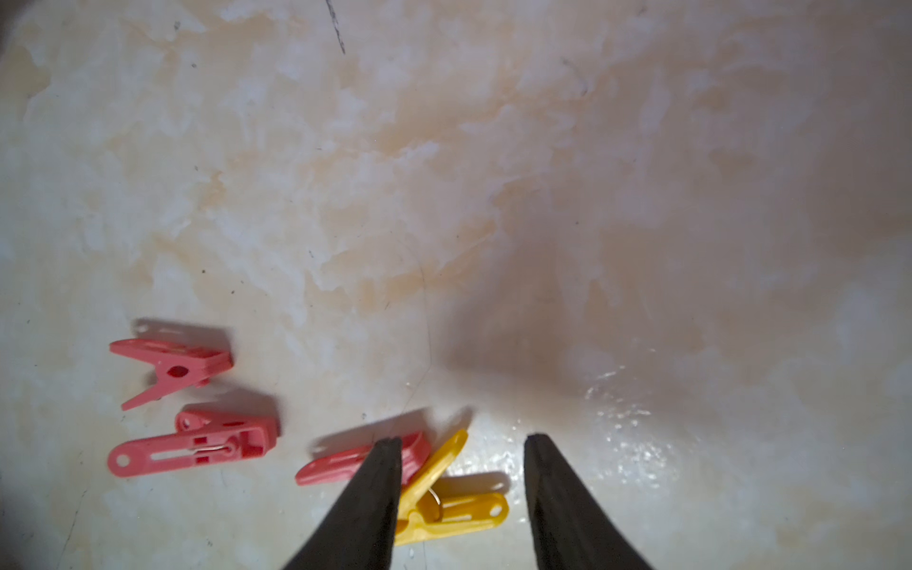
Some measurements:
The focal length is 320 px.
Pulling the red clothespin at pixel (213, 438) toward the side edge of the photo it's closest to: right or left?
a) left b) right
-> a) left
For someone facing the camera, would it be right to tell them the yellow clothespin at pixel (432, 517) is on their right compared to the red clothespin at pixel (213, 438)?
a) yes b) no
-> b) no
